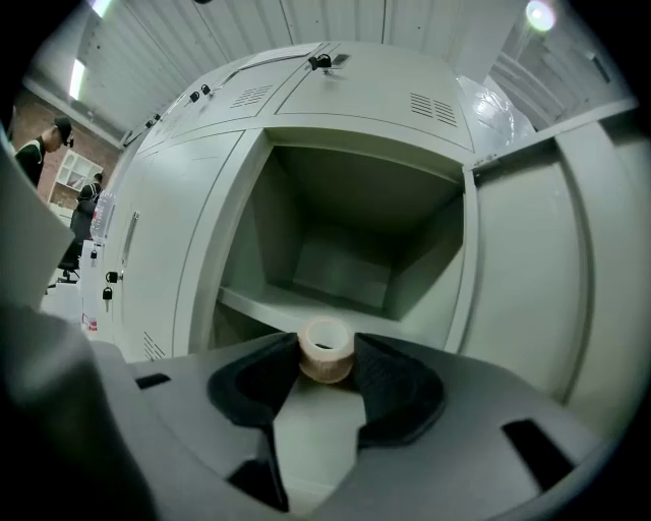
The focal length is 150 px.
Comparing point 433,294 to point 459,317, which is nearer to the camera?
point 459,317

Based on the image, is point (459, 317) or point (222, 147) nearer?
point (459, 317)

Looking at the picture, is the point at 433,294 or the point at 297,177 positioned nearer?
the point at 433,294

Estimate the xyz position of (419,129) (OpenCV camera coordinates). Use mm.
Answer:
(106, -146, 127)

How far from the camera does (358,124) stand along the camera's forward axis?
135 mm

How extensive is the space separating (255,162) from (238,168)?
0.025m

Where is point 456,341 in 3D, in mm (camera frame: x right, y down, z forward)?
(117, 75, 103)

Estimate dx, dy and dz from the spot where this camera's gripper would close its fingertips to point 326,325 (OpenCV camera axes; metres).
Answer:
(0.007, -0.003, 0.002)

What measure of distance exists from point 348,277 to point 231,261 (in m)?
0.387

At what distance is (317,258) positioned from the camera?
1.774 ft

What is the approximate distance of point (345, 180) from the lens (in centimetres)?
25.1

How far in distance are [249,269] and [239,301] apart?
0.319 ft

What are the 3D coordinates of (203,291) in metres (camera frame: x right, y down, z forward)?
(-0.131, 0.036, 0.138)

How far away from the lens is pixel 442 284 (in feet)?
0.637

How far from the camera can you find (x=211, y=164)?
153mm

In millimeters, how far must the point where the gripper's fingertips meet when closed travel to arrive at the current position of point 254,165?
190

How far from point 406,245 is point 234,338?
476 mm

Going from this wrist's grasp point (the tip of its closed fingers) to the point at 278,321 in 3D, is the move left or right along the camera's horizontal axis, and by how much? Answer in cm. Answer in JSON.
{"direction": "left", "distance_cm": 4.9}

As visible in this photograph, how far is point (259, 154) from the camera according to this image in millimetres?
160

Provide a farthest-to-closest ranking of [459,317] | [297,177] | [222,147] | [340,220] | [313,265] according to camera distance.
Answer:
1. [313,265]
2. [340,220]
3. [297,177]
4. [222,147]
5. [459,317]

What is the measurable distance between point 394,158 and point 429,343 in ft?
0.799

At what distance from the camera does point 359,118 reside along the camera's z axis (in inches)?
5.40

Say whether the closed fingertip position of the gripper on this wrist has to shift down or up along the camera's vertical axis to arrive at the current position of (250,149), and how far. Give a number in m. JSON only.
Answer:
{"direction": "up", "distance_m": 0.182}

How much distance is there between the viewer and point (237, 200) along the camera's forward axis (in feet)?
0.504

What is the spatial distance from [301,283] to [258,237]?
0.299 meters

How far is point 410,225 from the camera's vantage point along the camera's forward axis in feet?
1.113

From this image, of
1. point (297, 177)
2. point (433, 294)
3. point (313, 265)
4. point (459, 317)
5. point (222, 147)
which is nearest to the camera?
point (459, 317)
